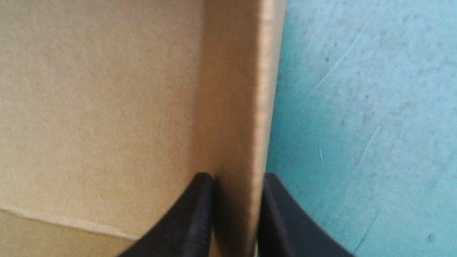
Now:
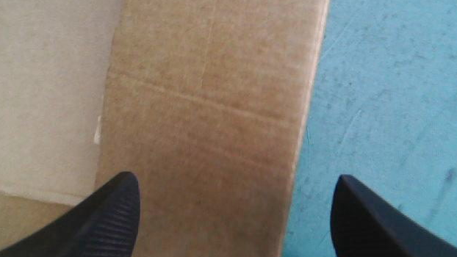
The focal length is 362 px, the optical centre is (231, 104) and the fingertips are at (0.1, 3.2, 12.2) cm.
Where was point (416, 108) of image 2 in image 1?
[446, 122]
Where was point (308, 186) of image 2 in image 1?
[322, 211]
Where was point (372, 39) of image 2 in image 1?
[391, 45]
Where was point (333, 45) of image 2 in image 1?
[346, 54]
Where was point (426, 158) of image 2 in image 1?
out of view
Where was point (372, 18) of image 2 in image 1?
[391, 21]
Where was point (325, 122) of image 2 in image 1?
[339, 140]
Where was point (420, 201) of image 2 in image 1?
[455, 231]
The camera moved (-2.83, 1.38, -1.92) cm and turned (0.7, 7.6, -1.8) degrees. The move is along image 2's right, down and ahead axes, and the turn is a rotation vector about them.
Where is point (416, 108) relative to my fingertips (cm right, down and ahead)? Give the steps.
In image 1: (446, 122)
Lens distortion: small
Corrected for the turn = (446, 122) rotated by (-0.7, -7.6, 1.8) degrees = (385, 131)
Parallax in x = 385 − 416 = -31 px
Pixels from centre = 385 − 231 = 154 px
Depth = (focal length × move right − pixels from centre × move ahead) ÷ parallax = (362 × (-2.83) − 154 × (-1.92)) ÷ (-31) = (-1024.46 − (-295.68)) ÷ (-31) = -728.78 ÷ (-31) = 23.5 cm
Right of the camera ≈ 11.9 cm
Down from the camera ≈ 0.3 cm
From the fingertips = (right, down, depth) − fingertips = (11.9, 0.3, 23.5) − (0.1, 3.2, 12.2) = (11.8, -2.9, 11.3) cm
Between the fingers? no
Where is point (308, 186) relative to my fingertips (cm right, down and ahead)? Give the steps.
In image 1: (322, 211)
Lens distortion: small
Corrected for the turn = (322, 211) rotated by (-0.7, -7.6, 1.8) degrees = (269, 215)
Parallax in x = 269 − 308 = -39 px
Pixels from centre = 269 − 231 = 38 px
Depth = (focal length × move right − pixels from centre × move ahead) ÷ parallax = (362 × (-2.83) − 38 × (-1.92)) ÷ (-39) = (-1024.46 − (-72.96)) ÷ (-39) = -951.5 ÷ (-39) = 24.4 cm
Right of the camera = (x − centre x) × depth ÷ focal length = (308 − 231) × 24.4 ÷ 362 = 5.2 cm
Down from the camera = (y − centre y) × depth ÷ focal length = (186 − 104) × 24.4 ÷ 362 = 5.5 cm
From the fingertips = (right, down, depth) − fingertips = (5.2, 5.5, 24.4) − (0.1, 3.2, 12.2) = (5.1, 2.3, 12.2) cm
Between the fingers? no
